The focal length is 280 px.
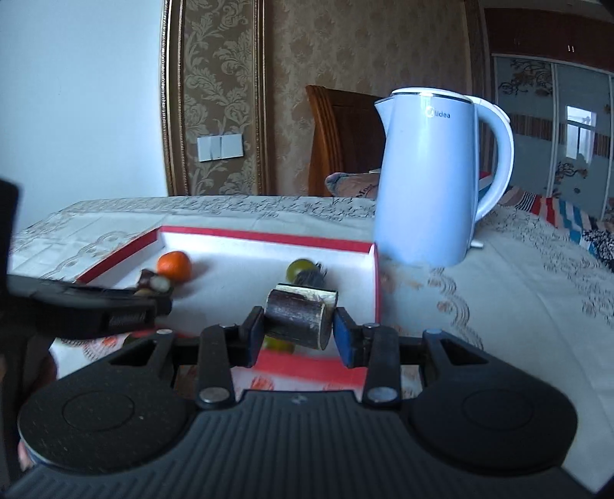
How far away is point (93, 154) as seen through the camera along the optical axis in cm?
81.0

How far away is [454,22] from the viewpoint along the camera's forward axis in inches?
65.47

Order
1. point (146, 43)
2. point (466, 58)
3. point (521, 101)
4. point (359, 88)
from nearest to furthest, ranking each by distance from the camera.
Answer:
point (146, 43)
point (359, 88)
point (466, 58)
point (521, 101)

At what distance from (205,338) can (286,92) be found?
4.073 feet

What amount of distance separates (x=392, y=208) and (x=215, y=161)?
0.811 m

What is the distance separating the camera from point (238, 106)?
98.3cm

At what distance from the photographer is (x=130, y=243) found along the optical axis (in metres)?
0.348

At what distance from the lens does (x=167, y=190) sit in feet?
3.083

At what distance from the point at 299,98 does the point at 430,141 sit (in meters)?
1.015

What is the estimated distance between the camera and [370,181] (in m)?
1.117

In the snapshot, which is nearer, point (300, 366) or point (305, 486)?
point (305, 486)

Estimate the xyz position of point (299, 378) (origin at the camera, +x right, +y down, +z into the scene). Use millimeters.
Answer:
(1, 101, 196)

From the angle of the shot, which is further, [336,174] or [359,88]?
[359,88]

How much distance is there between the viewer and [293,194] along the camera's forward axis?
1306mm

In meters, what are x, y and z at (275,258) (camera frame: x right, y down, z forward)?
(-0.028, 0.020, 0.368)

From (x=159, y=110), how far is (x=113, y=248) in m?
0.653

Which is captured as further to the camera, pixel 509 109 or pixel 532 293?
pixel 509 109

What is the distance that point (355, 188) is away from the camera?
3.556 ft

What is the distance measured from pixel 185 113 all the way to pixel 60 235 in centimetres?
61.4

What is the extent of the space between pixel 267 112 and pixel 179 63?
418mm

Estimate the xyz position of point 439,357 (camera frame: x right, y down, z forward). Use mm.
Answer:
(40, 32, 69)

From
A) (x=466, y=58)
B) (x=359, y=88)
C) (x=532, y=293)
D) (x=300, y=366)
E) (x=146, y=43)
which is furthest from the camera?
(x=466, y=58)

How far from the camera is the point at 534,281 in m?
0.292
